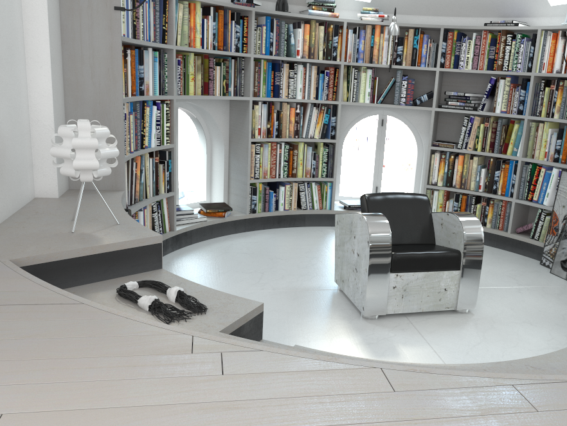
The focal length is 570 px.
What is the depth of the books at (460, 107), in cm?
569.4
